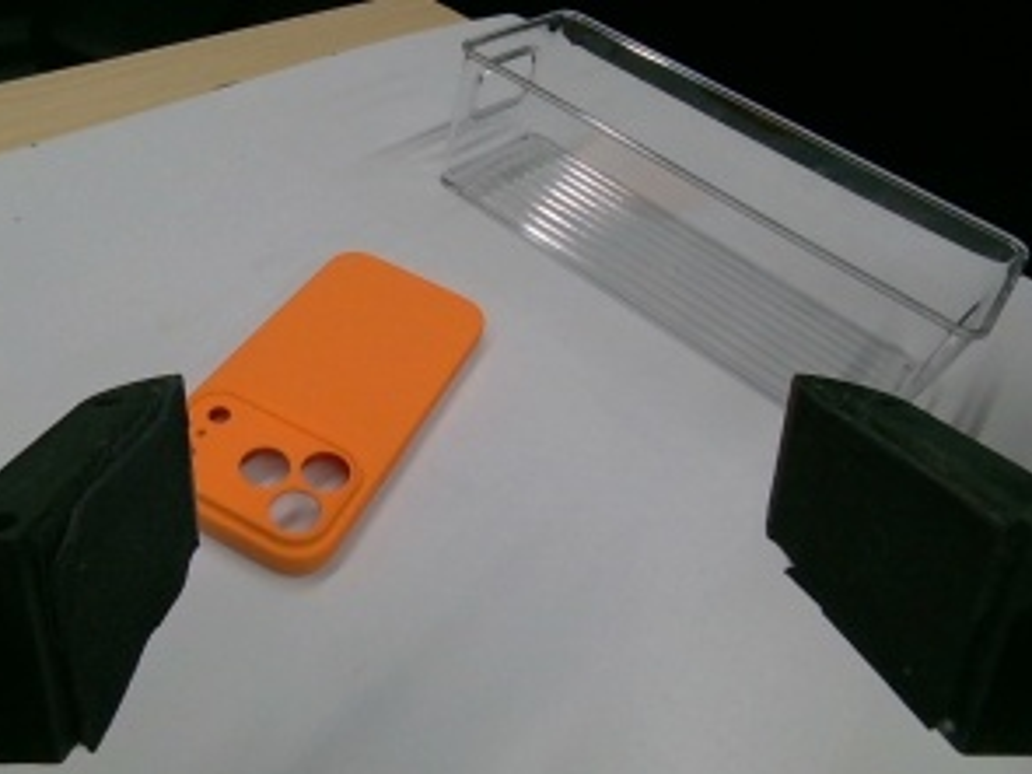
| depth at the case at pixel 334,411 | 27.9 cm |
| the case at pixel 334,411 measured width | 7.7 cm |
